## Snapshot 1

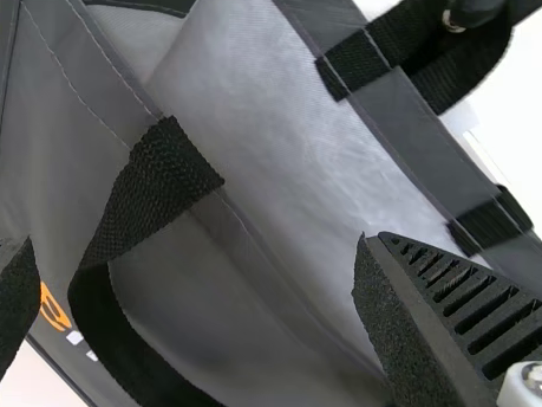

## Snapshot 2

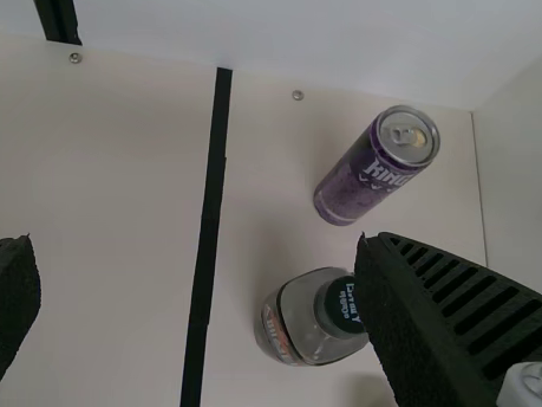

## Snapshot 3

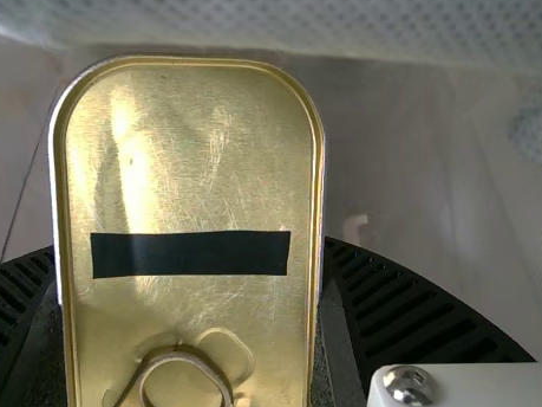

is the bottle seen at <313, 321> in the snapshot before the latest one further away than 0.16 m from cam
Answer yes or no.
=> Yes
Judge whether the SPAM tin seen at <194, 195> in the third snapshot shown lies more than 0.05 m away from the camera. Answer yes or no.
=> Yes
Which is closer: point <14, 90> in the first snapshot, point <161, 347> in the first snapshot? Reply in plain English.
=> Point <14, 90> in the first snapshot, by the look of it.
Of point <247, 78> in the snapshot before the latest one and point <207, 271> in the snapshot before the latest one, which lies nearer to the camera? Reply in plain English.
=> That's point <207, 271> in the snapshot before the latest one.
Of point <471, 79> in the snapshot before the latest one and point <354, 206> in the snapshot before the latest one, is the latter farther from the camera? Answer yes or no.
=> No
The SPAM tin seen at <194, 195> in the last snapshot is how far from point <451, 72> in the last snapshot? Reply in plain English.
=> roughly 0.300 m
